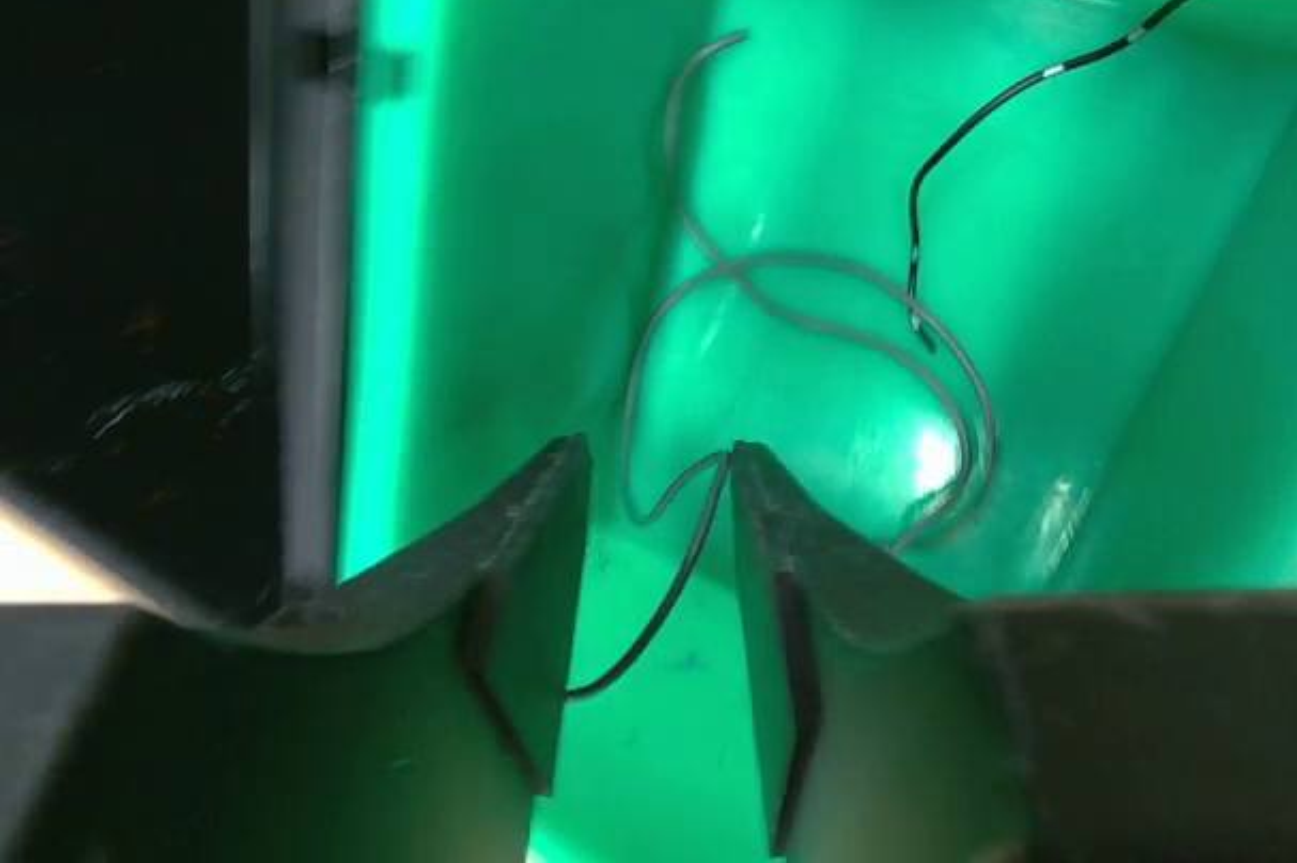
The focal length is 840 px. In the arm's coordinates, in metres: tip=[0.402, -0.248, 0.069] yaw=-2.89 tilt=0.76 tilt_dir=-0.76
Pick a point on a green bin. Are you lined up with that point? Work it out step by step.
Green bin: at (492, 159)
Where the gripper would land if lowered vertically: (656, 453)
Gap right in the image ≈ -0.010 m
Gap up in the image ≈ 0.052 m
Image right, in the arm's axes = (cos(yaw), sin(yaw)) = (cos(-2.89), sin(-2.89)) = (-0.969, -0.249)
Image up, in the arm's axes = (-sin(yaw), cos(yaw)) = (0.249, -0.969)
Move = gap right · image right + gap up · image up = -0.010 · (-0.969, -0.249) + 0.052 · (0.249, -0.969) = (0.023, -0.048) m
Goal = tip + move = (0.402, -0.248) + (0.023, -0.048) = (0.425, -0.296) m
Length of the move = √(0.023² + (-0.048)²) = 0.053 m
Lined up (within 0.02 m)? 0.053 ≥ 0.02, so no
